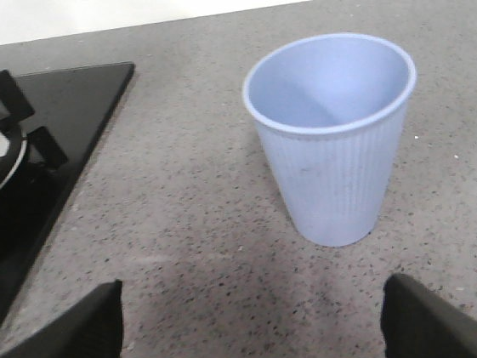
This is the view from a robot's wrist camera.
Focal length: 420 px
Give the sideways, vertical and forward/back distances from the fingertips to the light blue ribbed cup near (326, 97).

right by 44 mm, then up by 39 mm, then forward by 152 mm

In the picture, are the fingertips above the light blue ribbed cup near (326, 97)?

no

